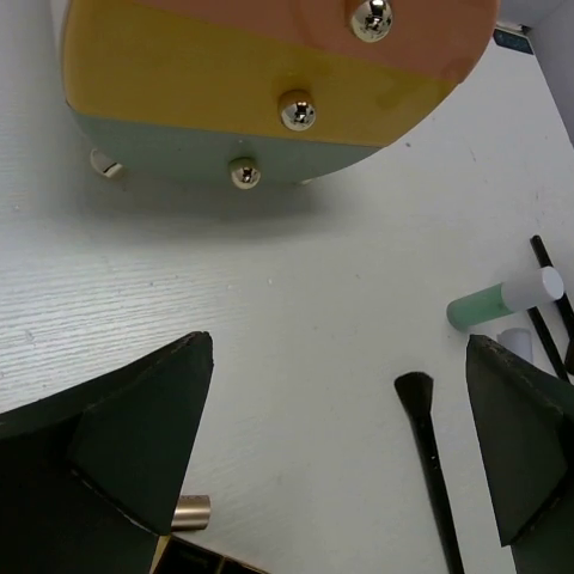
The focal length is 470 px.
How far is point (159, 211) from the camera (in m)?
0.350
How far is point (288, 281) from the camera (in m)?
0.395
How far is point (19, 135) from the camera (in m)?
0.312
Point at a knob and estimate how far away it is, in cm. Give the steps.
Position in the image: (371, 18)
Edges: (349, 21), (391, 21)
Size in pixels = 391 − 349 = 42 px
Physical size ≈ 1.9 cm
Distance from the camera = focal length × physical size ÷ size in pixels = 470 × 1.9 ÷ 42 = 21.3 cm
